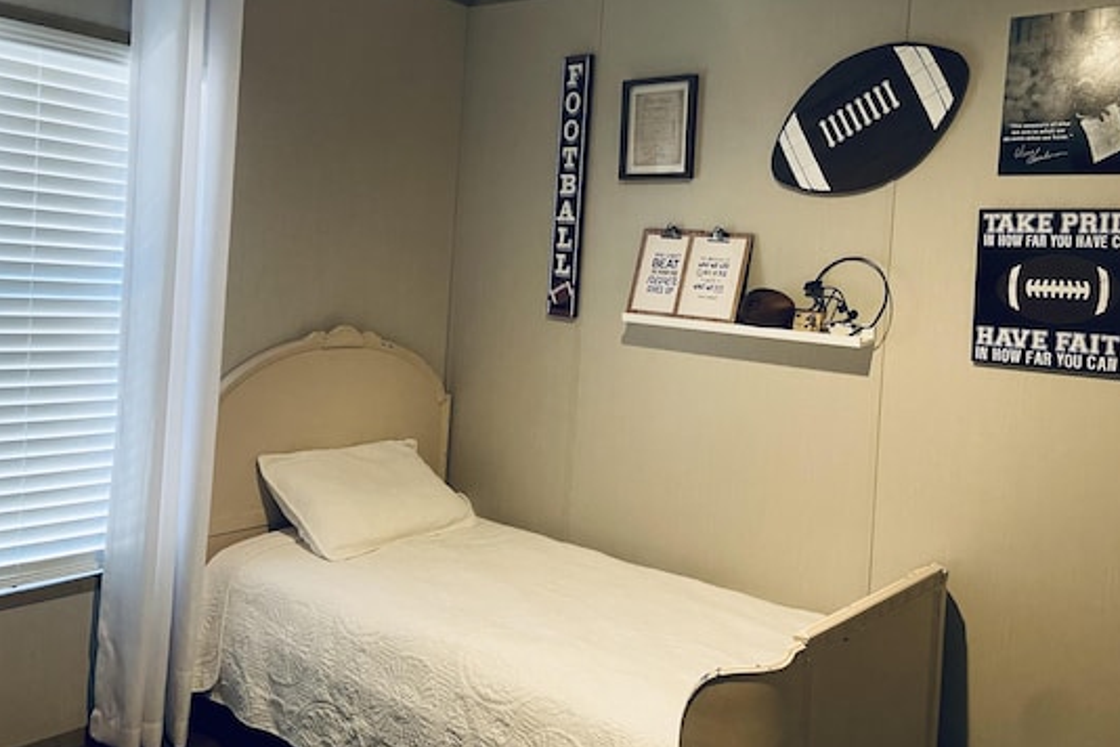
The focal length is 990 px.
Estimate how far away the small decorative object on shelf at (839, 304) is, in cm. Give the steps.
Endpoints: (803, 294), (892, 294)
Real span ≈ 25.9 cm
Apparent span = 892 − 803 = 89 px
Depth = focal length × real span ÷ apparent span = 990 × 25.9 ÷ 89 = 288.1 cm
